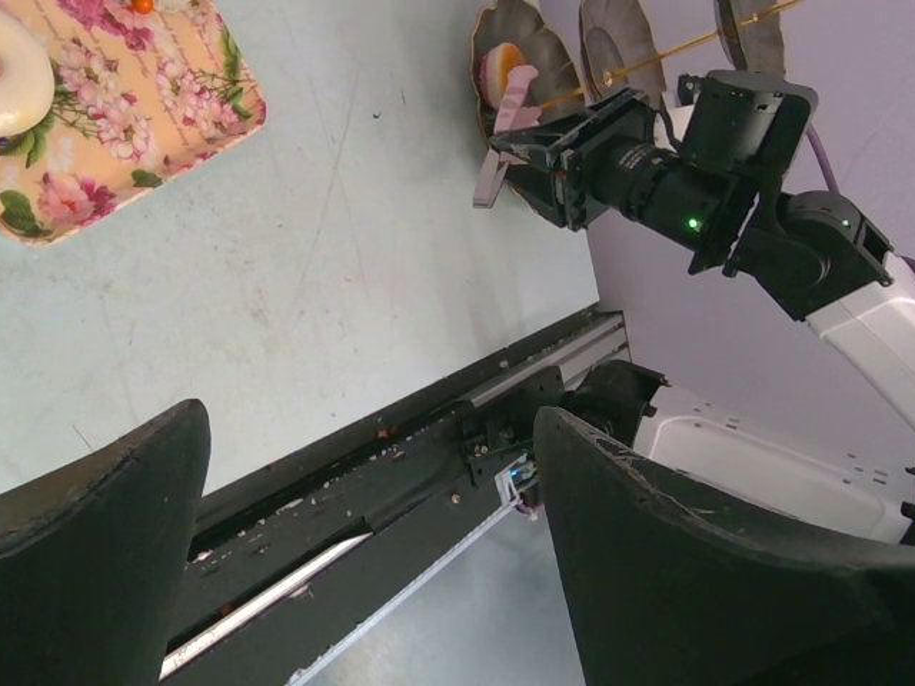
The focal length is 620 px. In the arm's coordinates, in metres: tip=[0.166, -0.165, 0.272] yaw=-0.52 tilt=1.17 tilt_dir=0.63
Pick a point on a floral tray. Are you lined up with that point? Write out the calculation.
Floral tray: pixel (159, 100)
Spot straight below the gripper: (37, 416)
Error right in the image ≈ 0.061 m
Error up in the image ≈ 0.208 m
Image right, in the arm's axes = (cos(yaw), sin(yaw)) = (cos(-0.52), sin(-0.52)) = (0.868, -0.497)
Image up, in the arm's axes = (-sin(yaw), cos(yaw)) = (0.497, 0.868)
Move = error right × image right + error up × image up = 0.061 × (0.868, -0.497) + 0.208 × (0.497, 0.868) = (0.156, 0.150) m
Target = tip + move = (0.166, -0.165) + (0.156, 0.150) = (0.322, -0.015) m
Distance to move = √(0.156² + 0.150²) = 0.216 m
Lined up (within 0.02 m)? 0.216 ≥ 0.02, so no
